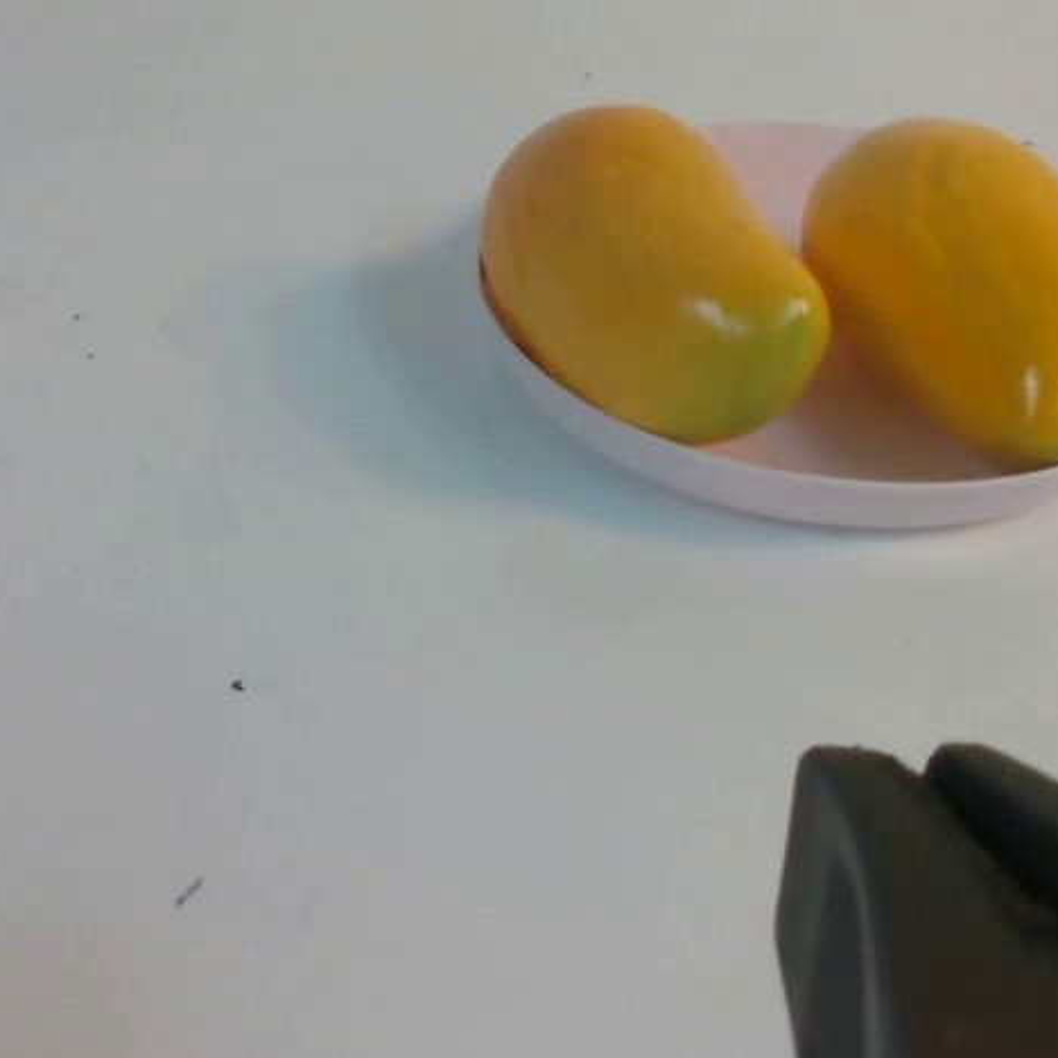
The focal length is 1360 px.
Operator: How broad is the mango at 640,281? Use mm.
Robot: 60mm
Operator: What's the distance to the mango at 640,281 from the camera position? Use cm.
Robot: 29.9cm
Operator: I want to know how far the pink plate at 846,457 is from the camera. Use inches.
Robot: 13.1in
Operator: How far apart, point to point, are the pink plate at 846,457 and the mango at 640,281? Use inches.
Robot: 2.9in
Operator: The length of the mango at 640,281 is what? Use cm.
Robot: 9.2cm
